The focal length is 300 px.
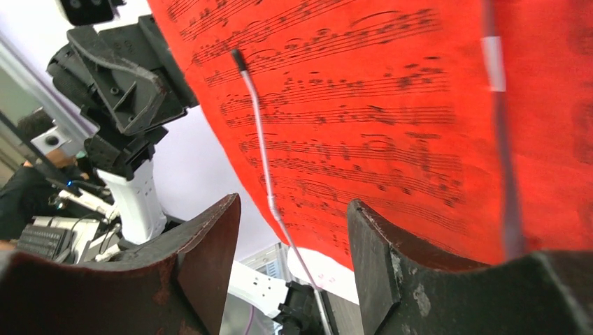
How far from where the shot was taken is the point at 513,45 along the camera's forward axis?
9.1cm

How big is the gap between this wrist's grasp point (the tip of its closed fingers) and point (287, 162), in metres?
0.08

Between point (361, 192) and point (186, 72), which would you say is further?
point (186, 72)

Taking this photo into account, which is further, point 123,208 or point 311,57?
point 123,208

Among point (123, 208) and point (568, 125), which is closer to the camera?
point (568, 125)

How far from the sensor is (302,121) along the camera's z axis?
183 mm

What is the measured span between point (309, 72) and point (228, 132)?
0.11 m

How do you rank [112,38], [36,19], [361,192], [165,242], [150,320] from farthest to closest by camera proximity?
[36,19], [112,38], [361,192], [165,242], [150,320]

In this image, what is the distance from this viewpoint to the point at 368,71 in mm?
132

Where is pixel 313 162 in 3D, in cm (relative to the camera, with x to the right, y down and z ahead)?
(1.0, -0.4, 19.9)

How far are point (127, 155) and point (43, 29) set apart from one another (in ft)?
1.33

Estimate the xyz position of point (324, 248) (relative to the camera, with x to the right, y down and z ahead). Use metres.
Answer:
(0.023, 0.071, 0.265)

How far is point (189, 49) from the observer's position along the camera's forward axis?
0.22 metres

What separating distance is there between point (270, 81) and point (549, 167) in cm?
13.9

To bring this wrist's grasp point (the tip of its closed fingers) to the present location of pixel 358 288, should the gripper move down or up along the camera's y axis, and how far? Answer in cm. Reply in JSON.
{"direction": "down", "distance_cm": 3.1}

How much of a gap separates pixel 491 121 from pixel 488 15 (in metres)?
0.04

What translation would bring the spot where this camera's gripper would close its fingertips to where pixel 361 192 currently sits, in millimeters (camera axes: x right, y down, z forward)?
(41, -2, 33)

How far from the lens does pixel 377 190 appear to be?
171 mm

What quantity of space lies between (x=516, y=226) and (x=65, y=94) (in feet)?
1.48

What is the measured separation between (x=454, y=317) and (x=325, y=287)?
0.693 ft

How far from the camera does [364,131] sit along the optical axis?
0.508ft

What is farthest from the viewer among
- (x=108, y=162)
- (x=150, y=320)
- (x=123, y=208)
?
(x=123, y=208)

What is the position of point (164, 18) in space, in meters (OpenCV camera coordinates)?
(-0.094, -0.106, 0.212)

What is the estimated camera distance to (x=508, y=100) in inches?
3.94

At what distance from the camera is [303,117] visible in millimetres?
179

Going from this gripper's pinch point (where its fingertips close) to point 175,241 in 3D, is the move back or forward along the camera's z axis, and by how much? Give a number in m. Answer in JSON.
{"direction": "back", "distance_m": 0.063}

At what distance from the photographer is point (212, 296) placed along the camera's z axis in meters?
0.10
